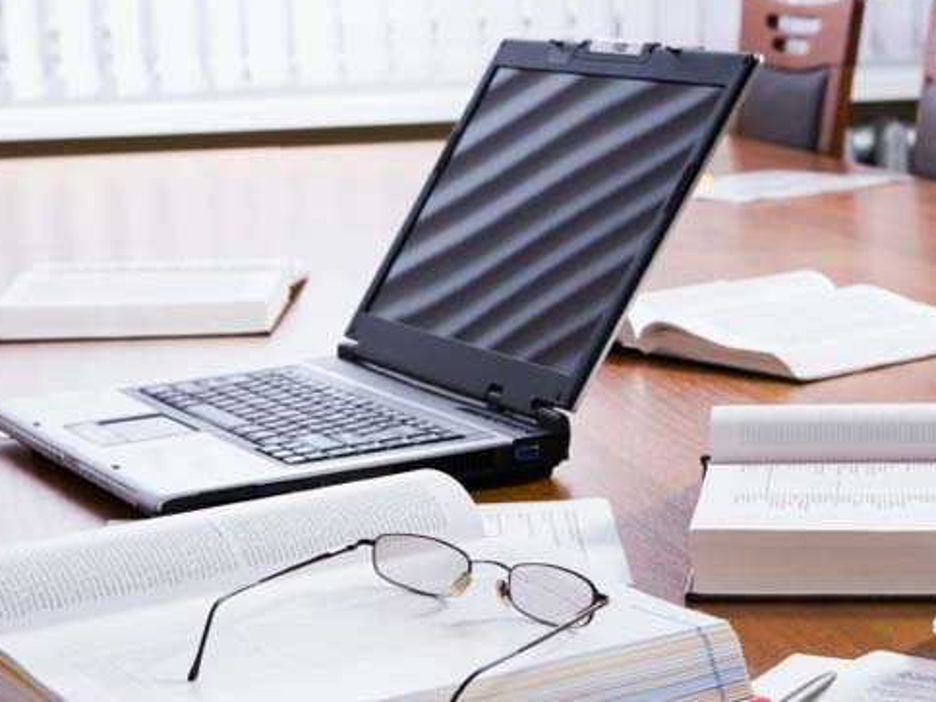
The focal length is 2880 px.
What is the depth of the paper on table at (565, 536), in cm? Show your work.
Edges: (477, 504), (629, 562)
Actual span ≈ 8.8 cm
Span in pixels = sqrt((629 - 477)^2 + (562 - 504)^2) = 163 px
Distance = focal length * actual span / span in pixels = 2880 * 8.8 / 163 = 155.5 cm
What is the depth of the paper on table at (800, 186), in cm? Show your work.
Edges: (693, 195), (907, 177)
Actual span ≈ 24.2 cm
Span in pixels = sqrt((907 - 693)^2 + (195 - 177)^2) = 215 px
Distance = focal length * actual span / span in pixels = 2880 * 24.2 / 215 = 324.2 cm
